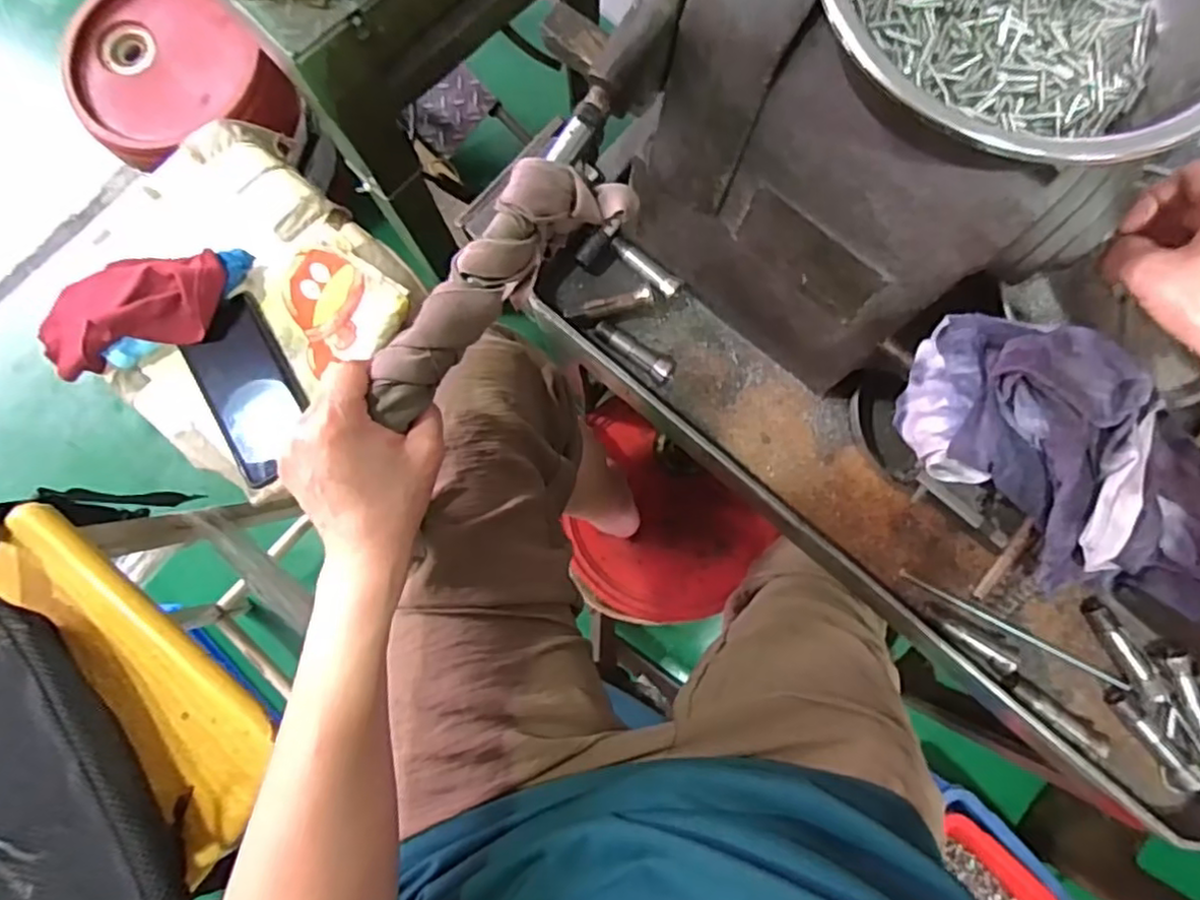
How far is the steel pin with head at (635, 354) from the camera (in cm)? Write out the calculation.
Opposite edges: (600, 322), (671, 376)
Physical size parallel to the image plane ~ 7.7 cm
Apparent size = sqrt((671 - 600)**2 + (376 - 322)**2) = 89 px
Focal length ~ 680 px
Depth = focal length * physical size / apparent size = 680 * 7.7 / 89 = 58.8 cm
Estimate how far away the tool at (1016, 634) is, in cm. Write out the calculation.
Opposite edges: (901, 573), (1127, 688)
Physical size parallel to the image plane ~ 20.3 cm
Apparent size = sqrt((1127 - 901)**2 + (688 - 573)**2) = 254 px
Depth = focal length * physical size / apparent size = 680 * 20.3 / 254 = 54.3 cm
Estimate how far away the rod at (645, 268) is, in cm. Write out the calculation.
Opposite edges: (611, 241), (677, 293)
Physical size parallel to the image plane ~ 7.2 cm
Apparent size = sqrt((677 - 611)**2 + (293 - 241)**2) = 84 px
Depth = focal length * physical size / apparent size = 680 * 7.2 / 84 = 58.3 cm
